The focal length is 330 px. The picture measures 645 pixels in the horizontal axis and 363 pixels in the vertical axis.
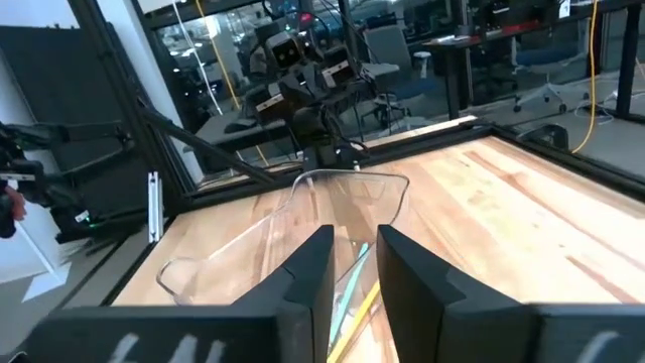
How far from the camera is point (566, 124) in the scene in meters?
2.944

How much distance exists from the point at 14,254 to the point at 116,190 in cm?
249.6

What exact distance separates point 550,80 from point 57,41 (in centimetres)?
477.2

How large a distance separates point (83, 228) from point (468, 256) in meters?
0.794

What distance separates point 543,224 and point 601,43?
4124 millimetres

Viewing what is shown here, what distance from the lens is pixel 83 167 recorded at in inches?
29.21

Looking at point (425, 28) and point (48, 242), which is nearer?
point (48, 242)

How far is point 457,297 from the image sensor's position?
0.200ft

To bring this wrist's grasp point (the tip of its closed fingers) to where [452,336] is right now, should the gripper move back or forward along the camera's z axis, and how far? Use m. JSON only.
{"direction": "back", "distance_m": 0.053}

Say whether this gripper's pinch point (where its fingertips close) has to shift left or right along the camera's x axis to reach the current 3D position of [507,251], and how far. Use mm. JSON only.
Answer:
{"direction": "right", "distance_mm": 200}

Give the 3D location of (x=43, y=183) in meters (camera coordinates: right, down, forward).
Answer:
(-0.580, 0.000, 0.658)

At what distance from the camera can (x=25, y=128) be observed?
66.5cm

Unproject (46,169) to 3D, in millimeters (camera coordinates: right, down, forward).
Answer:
(-609, -28, 698)

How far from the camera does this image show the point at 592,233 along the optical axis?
37.8 cm

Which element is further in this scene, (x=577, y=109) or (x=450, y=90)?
(x=577, y=109)

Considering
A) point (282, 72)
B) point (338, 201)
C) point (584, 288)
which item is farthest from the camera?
point (338, 201)

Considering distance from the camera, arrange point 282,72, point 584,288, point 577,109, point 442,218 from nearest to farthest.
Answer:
1. point 584,288
2. point 442,218
3. point 282,72
4. point 577,109

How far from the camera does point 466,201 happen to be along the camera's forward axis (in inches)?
19.90

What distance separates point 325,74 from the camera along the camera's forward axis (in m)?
0.553

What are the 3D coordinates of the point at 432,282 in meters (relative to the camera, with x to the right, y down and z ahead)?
(0.021, 0.021, 0.067)

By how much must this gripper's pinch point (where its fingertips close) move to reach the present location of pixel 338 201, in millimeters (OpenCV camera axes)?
(7, 15, 497)

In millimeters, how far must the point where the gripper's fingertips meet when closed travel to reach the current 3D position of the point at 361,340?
250

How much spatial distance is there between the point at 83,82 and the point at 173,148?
2738 mm

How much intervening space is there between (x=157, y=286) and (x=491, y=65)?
13.142ft

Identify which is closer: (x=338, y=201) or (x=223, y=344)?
(x=223, y=344)

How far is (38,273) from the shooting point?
2.494m

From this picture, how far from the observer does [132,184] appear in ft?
2.774
